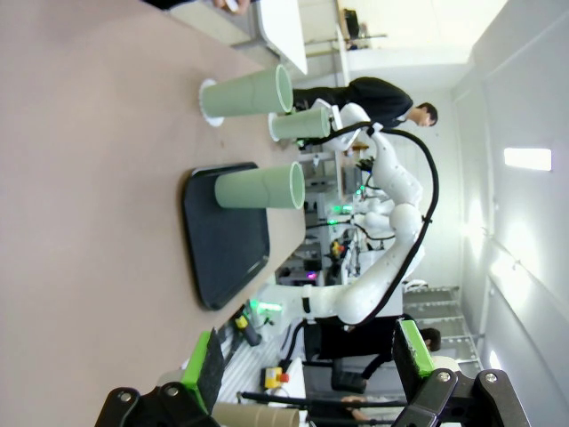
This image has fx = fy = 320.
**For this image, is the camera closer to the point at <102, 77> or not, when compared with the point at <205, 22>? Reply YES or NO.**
YES.

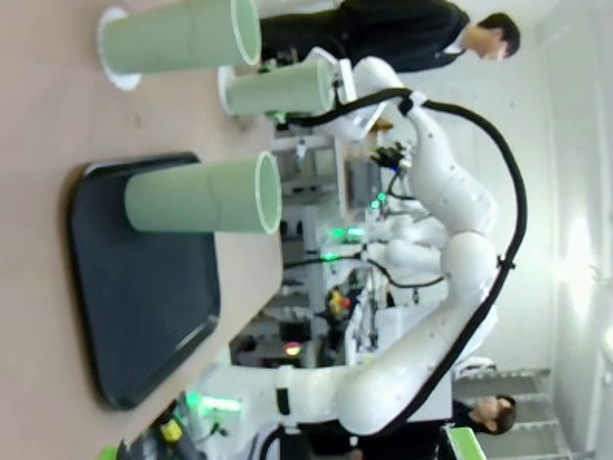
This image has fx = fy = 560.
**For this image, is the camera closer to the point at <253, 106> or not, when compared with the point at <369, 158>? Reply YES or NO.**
YES.

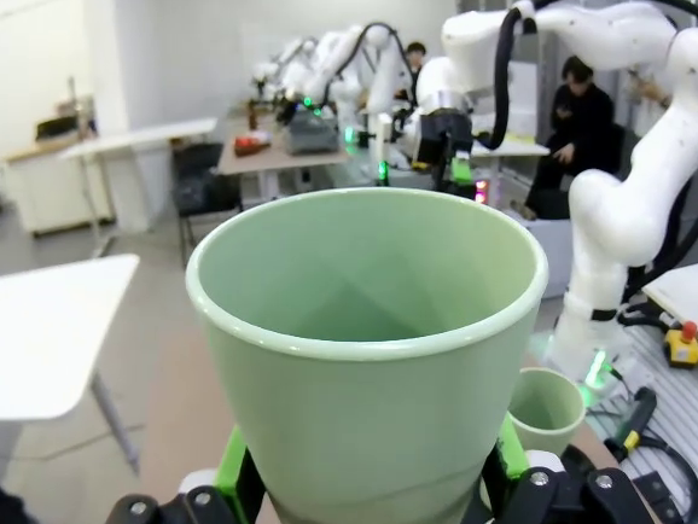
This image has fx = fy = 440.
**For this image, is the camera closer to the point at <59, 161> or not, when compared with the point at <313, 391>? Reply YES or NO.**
NO.

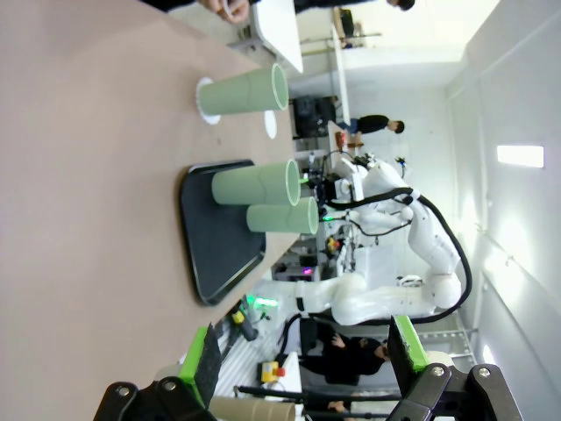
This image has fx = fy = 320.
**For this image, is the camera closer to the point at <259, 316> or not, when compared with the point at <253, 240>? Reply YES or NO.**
NO.

